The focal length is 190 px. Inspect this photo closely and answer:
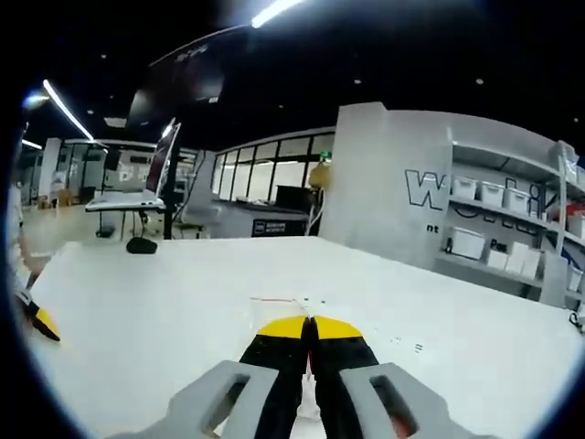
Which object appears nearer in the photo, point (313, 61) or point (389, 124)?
point (313, 61)

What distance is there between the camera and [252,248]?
0.668 m

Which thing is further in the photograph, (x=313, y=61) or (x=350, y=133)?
(x=350, y=133)

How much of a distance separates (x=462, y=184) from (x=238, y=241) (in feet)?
6.563

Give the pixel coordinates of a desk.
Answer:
[128,197]

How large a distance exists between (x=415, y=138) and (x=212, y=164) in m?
5.291

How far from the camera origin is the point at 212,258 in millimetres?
495

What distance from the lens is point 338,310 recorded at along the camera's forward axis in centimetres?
34.0

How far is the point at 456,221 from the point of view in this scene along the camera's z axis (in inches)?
71.12

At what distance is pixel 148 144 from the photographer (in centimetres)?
413.2

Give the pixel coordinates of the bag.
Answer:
(274, 300)

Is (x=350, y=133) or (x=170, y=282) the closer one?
(x=170, y=282)

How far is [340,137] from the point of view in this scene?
2635mm

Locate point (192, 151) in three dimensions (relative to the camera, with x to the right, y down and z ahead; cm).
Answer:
(-317.4, -219.4, 459.9)

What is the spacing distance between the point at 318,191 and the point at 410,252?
1.479 metres

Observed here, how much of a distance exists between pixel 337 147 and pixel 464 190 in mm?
1858

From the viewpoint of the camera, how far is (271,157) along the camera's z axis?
179.28 inches

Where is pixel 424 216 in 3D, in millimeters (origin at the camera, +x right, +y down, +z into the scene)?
(1511, -143, 2074)

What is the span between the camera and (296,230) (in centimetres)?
272.3
